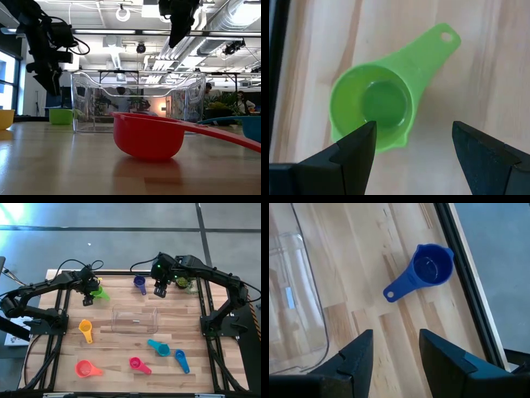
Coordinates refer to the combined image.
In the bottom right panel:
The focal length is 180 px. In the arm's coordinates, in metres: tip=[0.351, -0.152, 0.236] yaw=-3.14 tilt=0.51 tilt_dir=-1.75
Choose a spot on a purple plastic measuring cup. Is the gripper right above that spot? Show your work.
Purple plastic measuring cup: pixel (426, 270)
Spot straight below the gripper: (374, 332)
Gap right in the image: about 0.104 m
Gap up in the image: about 0.123 m
Image right, in the arm's axes = (cos(yaw), sin(yaw)) = (cos(-3.14), sin(-3.14)) = (-1.000, -0.002)
Image up, in the arm's axes = (-sin(yaw), cos(yaw)) = (0.002, -1.000)
Move = gap right * image right + gap up * image up = 0.104 * (-1.000, -0.002) + 0.123 * (0.002, -1.000) = (-0.104, -0.123) m
Target = tip + move = (0.351, -0.152) + (-0.104, -0.123) = (0.247, -0.275) m
Distance to move = sqrt((-0.104)^2 + (-0.123)^2) = 0.161 m
Lined up (within 0.02 m)? 0.161 >= 0.02, so no
